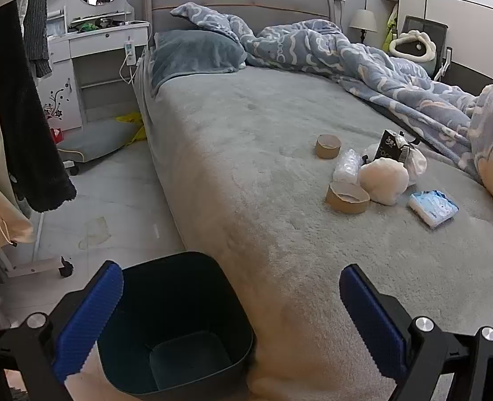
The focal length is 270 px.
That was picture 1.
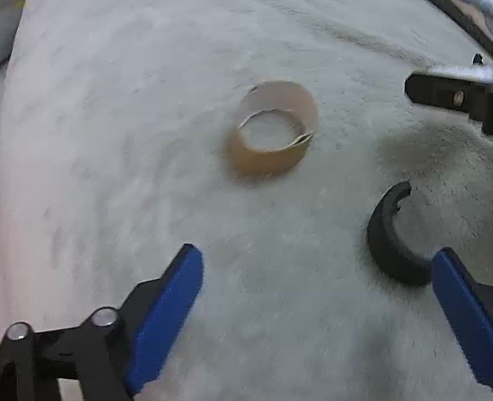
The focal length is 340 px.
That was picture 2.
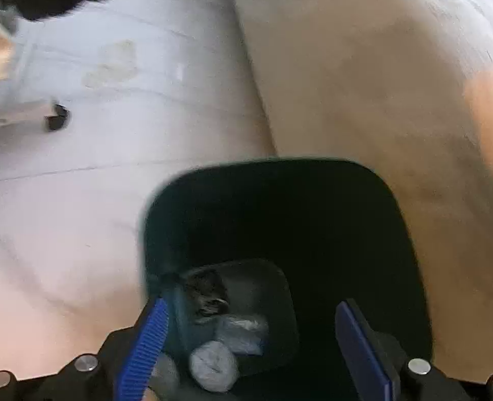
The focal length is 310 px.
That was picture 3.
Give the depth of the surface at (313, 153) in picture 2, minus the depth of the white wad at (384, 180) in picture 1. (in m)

-0.129 m

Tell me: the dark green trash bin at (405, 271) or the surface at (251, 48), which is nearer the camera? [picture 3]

the dark green trash bin at (405, 271)

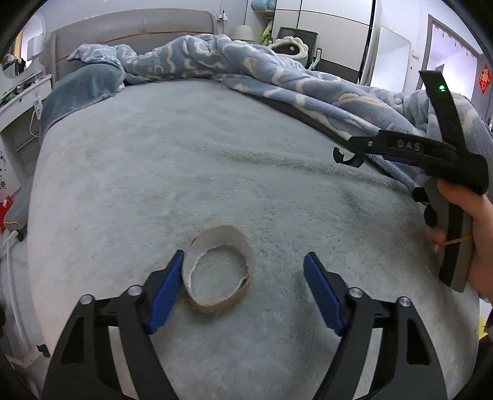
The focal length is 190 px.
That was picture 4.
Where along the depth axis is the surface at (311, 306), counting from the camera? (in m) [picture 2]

0.135 m

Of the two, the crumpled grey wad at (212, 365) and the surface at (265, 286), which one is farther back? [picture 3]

the surface at (265, 286)

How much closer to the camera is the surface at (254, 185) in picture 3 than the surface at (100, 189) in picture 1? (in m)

0.788 m

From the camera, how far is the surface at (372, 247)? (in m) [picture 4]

0.141 m

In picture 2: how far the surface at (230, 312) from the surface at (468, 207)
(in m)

0.143 m

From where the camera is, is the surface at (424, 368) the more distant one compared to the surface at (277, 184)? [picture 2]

no

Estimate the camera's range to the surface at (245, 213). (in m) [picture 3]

0.336 m

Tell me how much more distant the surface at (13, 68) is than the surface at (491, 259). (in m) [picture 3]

0.368 m

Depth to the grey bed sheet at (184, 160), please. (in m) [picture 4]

0.204 m

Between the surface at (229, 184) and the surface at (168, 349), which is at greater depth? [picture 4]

the surface at (229, 184)

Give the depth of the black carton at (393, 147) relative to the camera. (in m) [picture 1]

0.356 m

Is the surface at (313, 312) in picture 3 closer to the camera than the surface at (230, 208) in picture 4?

no

